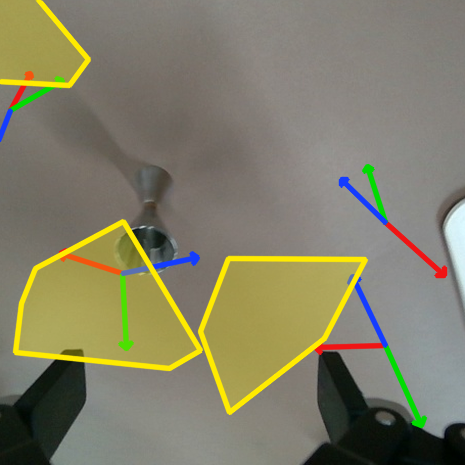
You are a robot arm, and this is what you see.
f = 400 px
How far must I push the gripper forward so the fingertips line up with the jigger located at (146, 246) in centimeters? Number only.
17.6
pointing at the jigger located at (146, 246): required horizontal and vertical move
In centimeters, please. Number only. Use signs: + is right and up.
-5.7, +2.8
